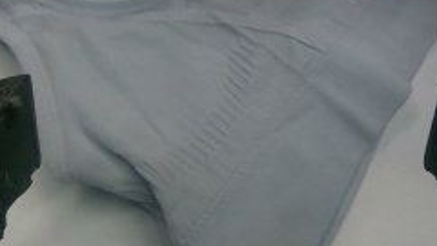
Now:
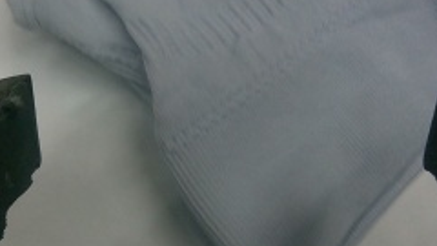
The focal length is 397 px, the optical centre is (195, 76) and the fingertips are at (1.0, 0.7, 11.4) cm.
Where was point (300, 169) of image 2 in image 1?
[267, 235]
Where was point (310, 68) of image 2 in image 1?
[258, 166]
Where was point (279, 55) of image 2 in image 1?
[236, 162]
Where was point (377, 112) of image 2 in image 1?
[307, 184]
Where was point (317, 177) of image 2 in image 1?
[280, 237]
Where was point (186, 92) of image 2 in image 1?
[184, 203]
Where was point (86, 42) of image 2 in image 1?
[109, 184]
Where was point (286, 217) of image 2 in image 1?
out of view
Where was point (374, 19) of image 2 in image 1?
[290, 122]
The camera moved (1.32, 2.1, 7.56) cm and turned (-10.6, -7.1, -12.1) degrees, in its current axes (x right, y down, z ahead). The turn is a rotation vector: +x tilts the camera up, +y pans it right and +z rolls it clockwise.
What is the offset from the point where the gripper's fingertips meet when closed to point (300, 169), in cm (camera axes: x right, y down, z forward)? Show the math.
Same point in image 1: (267, 235)
Lens distortion: small
With the camera's turn undone = (267, 235) rotated by (10.6, 7.1, 12.1) degrees = (287, 174)
Disparity in x = 287 - 300 = -13 px
Pixels from centre = 287 - 195 = 92 px
Depth = (focal length * move right - pixels from centre * move ahead) / disparity = (397 * 1.32 - 92 * 7.56) / (-13) = (524.04 - 695.52) / (-13) = -171.48 / (-13) = 13.2 cm
Right of the camera = (x - centre x) * depth / focal length = (300 - 195) * 13.2 / 397 = 3.5 cm
Down from the camera = (y - centre y) * depth / focal length = (169 - 76) * 13.2 / 397 = 3.1 cm
Offset = (right, down, depth) - fingertips = (3.5, 3.1, 13.2) - (1.0, 0.7, 11.4) = (2.5, 2.4, 1.8) cm
Would closing now pinch that exact spot? no
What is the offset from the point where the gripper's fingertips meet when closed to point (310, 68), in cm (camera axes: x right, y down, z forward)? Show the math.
Same point in image 1: (258, 166)
Lens distortion: small
With the camera's turn undone = (258, 166) rotated by (10.6, 7.1, 12.1) degrees = (294, 109)
Disparity in y = 109 - 68 = 41 px
Pixels from centre = 109 - 76 = 33 px
Depth = (focal length * move down - pixels from centre * move ahead) / disparity = (397 * 2.1 - 33 * 7.56) / 41 = (833.7 - 249.48) / 41 = 584.22 / 41 = 14.2 cm
Right of the camera = (x - centre x) * depth / focal length = (310 - 195) * 14.2 / 397 = 4.1 cm
Down from the camera = (y - centre y) * depth / focal length = (68 - 76) * 14.2 / 397 = -0.3 cm
Offset = (right, down, depth) - fingertips = (4.1, -0.3, 14.2) - (1.0, 0.7, 11.4) = (3.1, -1.0, 2.8) cm
Would closing now pinch that exact spot? no
